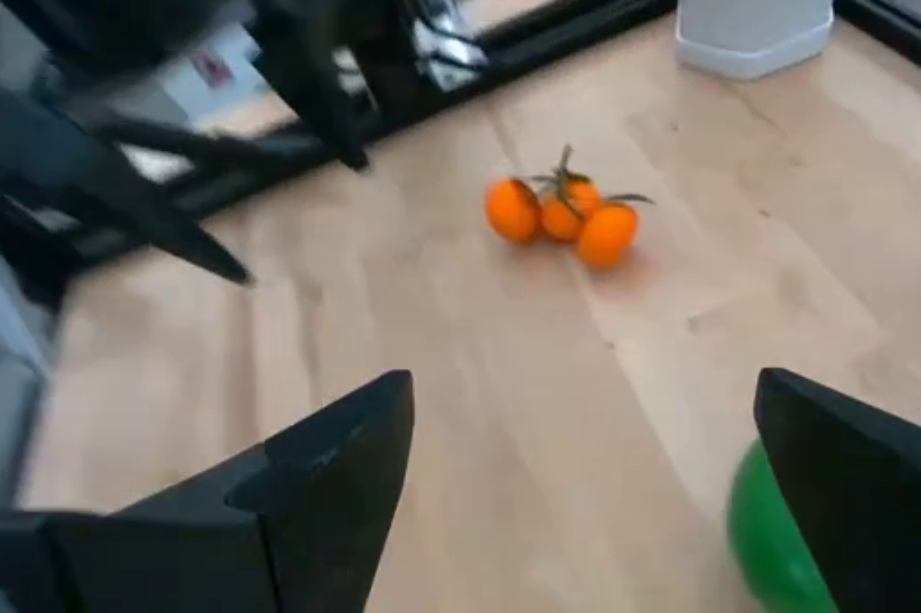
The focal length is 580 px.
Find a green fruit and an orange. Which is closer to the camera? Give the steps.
Green fruit: at (779, 568), depth ~ 22.5 cm
Orange: at (510, 199), depth ~ 39.9 cm
Depths: 22.5 < 39.9
Closer to the camera: green fruit
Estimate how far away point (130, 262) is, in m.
0.537
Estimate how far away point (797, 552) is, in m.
0.223
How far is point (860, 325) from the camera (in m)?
0.325
